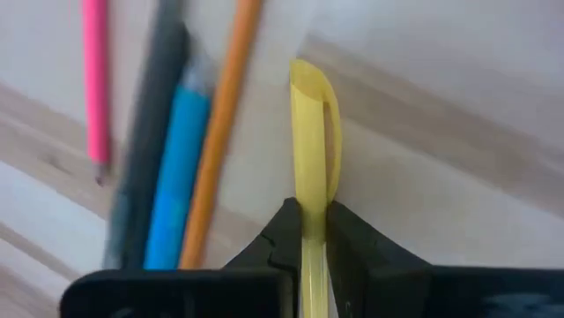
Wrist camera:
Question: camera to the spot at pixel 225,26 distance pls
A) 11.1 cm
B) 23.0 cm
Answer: A)

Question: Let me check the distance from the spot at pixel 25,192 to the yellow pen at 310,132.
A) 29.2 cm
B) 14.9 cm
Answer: B)

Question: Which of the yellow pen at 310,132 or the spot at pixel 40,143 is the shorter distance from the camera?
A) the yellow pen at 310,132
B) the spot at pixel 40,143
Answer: A)

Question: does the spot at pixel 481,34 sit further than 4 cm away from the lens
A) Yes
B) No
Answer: A)

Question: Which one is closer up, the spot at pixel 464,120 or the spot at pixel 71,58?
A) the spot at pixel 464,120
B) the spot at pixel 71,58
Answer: A)

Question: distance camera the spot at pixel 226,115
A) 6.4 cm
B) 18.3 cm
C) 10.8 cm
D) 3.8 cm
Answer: C)

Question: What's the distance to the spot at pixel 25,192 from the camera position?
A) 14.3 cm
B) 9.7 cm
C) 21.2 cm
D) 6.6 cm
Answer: A)

